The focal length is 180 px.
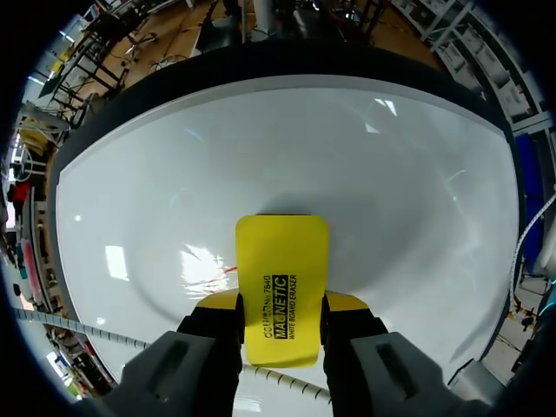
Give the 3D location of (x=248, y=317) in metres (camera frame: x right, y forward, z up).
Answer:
(-0.019, 0.087, -0.057)

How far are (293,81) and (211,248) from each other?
14.7cm

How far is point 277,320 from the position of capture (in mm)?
86

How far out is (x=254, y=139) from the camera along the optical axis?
12.3 centimetres

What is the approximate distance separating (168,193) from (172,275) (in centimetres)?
6.7

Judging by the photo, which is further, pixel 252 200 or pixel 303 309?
pixel 252 200

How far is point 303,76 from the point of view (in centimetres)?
12.2

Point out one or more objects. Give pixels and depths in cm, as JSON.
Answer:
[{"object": "whiteboard", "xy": [391, 174], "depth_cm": 12.0}, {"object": "eraser", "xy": [284, 291], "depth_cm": 8.6}]

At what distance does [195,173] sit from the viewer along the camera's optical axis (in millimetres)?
125

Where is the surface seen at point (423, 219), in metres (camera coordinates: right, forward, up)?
(0.117, 0.120, -0.005)

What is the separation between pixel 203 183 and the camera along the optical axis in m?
0.124

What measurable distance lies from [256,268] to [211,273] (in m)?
0.057

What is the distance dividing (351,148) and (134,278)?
22.3 centimetres

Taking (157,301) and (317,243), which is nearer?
(317,243)

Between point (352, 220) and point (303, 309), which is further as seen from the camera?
point (352, 220)

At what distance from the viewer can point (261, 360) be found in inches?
3.40

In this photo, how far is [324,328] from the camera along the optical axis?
0.075 m

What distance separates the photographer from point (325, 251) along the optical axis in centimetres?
8.6
